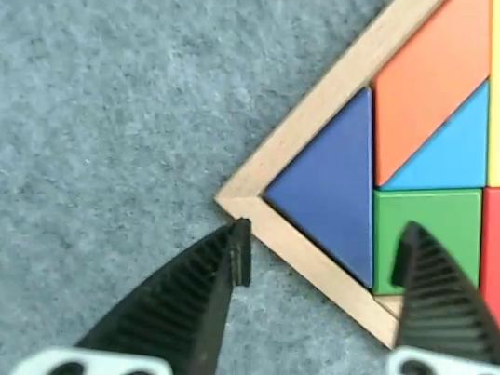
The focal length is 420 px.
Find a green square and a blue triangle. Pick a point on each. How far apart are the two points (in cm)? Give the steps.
Green square: at (449, 214), depth ≈ 13.6 cm
Blue triangle: at (451, 161), depth ≈ 13.4 cm
Offset across the image ≈ 1.7 cm
Depth offset = 13.6 - 13.4 = 0.2 cm
Straight-line distance = √(offset across the image² + depth offset²) = √(1.7² + 0.2²) = 1.7 cm
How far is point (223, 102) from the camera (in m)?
0.140
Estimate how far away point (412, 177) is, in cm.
13.4
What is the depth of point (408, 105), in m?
0.131
